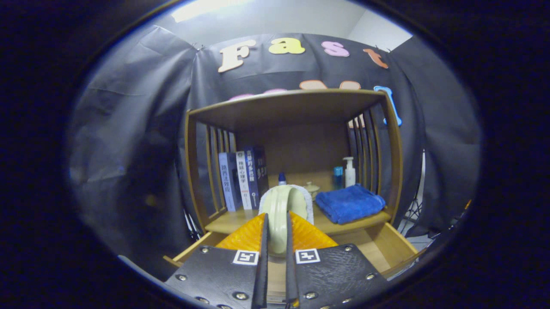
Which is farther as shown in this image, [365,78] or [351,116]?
[365,78]

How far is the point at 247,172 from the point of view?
49.5cm

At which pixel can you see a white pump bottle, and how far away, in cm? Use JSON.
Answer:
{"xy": [349, 171], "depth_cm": 51.9}

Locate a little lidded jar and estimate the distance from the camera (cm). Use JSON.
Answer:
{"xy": [312, 188], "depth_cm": 52.1}

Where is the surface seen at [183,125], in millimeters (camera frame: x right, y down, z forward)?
(-516, -215, 624)

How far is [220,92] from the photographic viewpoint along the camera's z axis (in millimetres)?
684

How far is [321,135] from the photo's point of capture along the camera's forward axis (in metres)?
0.619

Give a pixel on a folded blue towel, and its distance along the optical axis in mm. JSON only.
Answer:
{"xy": [350, 202], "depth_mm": 340}

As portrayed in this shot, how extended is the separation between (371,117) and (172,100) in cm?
94.0

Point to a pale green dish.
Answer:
[281, 204]

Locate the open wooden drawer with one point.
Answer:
(389,244)

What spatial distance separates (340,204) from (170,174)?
77.6 cm

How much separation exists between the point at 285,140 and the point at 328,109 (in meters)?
0.272

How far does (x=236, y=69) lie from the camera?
26.25 inches

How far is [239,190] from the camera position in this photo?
0.525 meters

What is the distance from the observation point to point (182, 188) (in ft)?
2.034

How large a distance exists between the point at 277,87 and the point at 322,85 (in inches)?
9.62

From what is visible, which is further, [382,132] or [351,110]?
[382,132]

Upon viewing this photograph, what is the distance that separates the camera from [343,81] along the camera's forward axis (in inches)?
23.97

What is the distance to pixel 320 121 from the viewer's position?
1.893 feet

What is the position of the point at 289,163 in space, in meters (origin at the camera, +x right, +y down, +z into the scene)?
(0.053, 0.016, 0.640)

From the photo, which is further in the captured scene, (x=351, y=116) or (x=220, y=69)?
(x=220, y=69)
